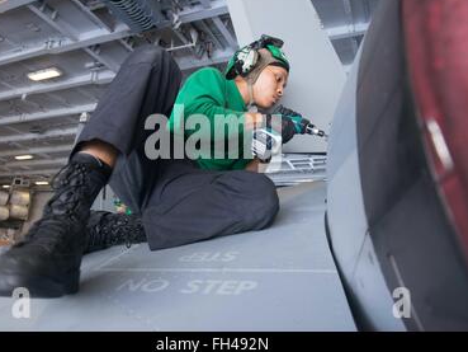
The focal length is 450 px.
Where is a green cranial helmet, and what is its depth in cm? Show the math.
Location: (253, 56)
Endpoints: (225, 70), (283, 43)
Size in pixels = sqrt((283 - 225)**2 + (70 - 43)**2) = 64 px
Actual size ~ 25.5 cm
Distance from the camera = focal length * actual size / size in pixels = 450 * 25.5 / 64 = 179.3 cm
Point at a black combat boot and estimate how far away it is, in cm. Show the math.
Location: (52, 236)
Endpoints: (10, 295), (99, 160)
Size in pixels = sqrt((99 - 10)**2 + (295 - 160)**2) = 162 px
Actual size ~ 30.1 cm
Distance from the camera = focal length * actual size / size in pixels = 450 * 30.1 / 162 = 83.6 cm
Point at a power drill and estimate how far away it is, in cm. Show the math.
Location: (274, 139)
Endpoints: (251, 149), (310, 121)
Size in pixels = sqrt((310 - 251)**2 + (149 - 121)**2) = 65 px
Actual size ~ 21.4 cm
Distance from the camera = focal length * actual size / size in pixels = 450 * 21.4 / 65 = 148.2 cm
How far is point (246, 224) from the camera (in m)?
1.174
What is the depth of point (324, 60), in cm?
231.3
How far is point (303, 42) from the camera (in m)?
2.332
